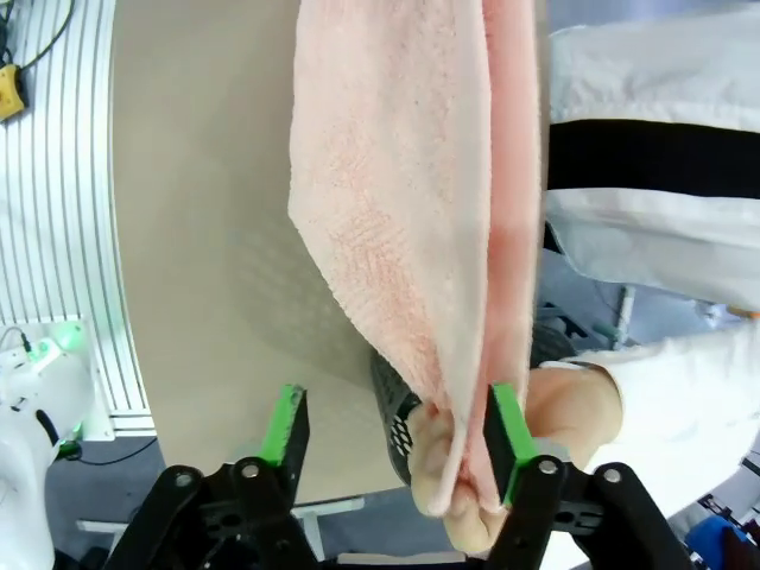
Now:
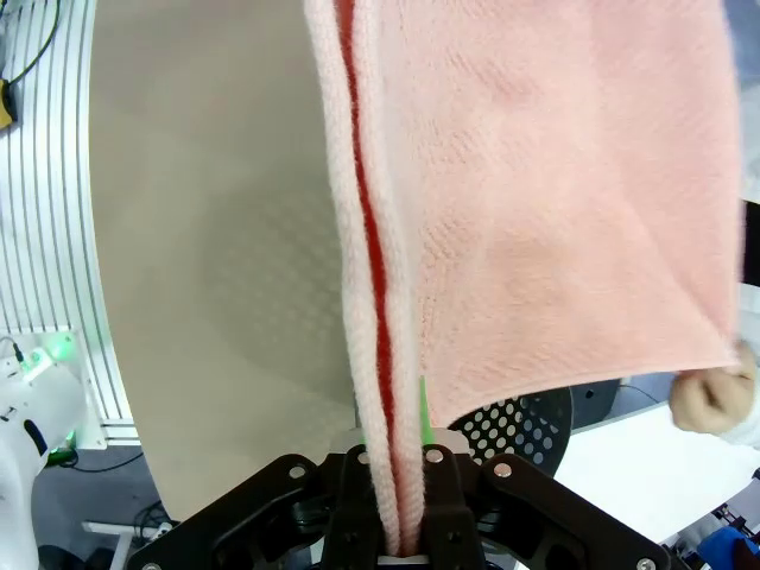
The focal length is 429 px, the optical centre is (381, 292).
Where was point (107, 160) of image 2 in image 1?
[131, 145]
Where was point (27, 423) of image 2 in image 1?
[39, 413]
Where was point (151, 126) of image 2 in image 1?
[178, 112]
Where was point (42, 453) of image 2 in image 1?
[54, 443]
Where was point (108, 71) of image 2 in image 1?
[134, 57]
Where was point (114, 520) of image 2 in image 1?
[110, 518]
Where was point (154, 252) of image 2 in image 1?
[178, 237]
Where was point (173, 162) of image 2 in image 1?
[200, 148]
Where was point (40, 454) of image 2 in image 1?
[52, 444]
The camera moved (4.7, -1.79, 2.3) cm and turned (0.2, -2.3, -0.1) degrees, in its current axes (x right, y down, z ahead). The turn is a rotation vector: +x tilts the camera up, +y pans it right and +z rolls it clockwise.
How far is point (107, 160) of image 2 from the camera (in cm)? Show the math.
Match in image 1: (131, 145)
Lens distortion: too large to triangulate
Estimated depth ≈ 43.4 cm
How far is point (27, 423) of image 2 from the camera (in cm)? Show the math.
Match in image 1: (39, 413)
Lens distortion: too large to triangulate
Estimated depth ≈ 45.2 cm
